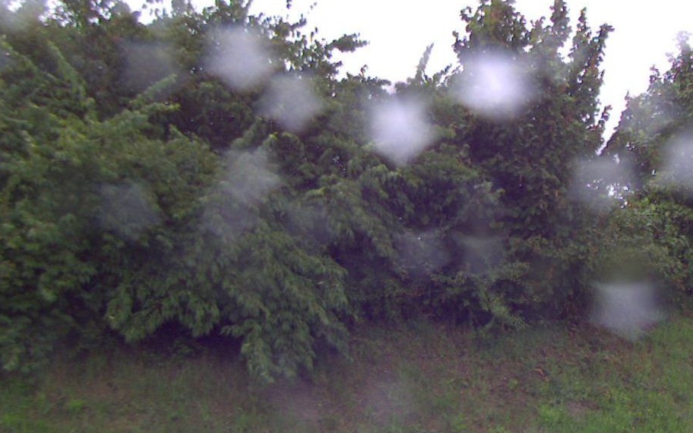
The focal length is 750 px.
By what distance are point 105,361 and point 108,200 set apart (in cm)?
135

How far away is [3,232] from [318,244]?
276 cm

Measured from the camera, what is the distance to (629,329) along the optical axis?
9299 mm

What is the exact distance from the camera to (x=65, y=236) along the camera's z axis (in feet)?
20.8

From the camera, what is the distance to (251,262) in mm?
6834

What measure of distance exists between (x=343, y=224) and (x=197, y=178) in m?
1.36

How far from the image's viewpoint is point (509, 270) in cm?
864

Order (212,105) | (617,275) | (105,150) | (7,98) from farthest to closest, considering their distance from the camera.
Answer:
1. (617,275)
2. (212,105)
3. (7,98)
4. (105,150)

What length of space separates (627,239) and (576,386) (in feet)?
9.68

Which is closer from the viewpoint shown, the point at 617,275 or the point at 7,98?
the point at 7,98

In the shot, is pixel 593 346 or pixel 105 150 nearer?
pixel 105 150

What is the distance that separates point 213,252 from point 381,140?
238 centimetres

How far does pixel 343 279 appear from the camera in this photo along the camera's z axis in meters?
7.98

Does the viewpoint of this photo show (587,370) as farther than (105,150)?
Yes

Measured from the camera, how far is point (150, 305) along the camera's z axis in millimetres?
6920

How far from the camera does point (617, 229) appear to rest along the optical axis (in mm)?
10214

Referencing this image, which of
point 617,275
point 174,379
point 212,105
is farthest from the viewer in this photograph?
point 617,275

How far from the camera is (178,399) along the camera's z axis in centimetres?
636

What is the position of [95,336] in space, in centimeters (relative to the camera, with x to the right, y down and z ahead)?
(-226, 106, 693)

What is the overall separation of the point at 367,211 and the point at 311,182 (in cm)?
109

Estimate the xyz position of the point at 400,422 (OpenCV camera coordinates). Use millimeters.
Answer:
(497, 1825, 6729)

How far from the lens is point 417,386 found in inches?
289

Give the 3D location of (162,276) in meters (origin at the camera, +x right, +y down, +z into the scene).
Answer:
(-1.62, 0.52, 6.78)
